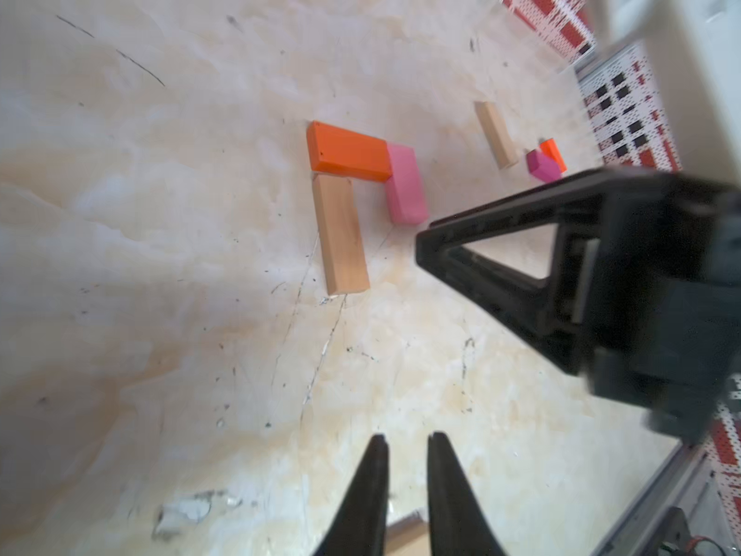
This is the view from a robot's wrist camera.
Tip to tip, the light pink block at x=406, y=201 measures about 0.064 m.
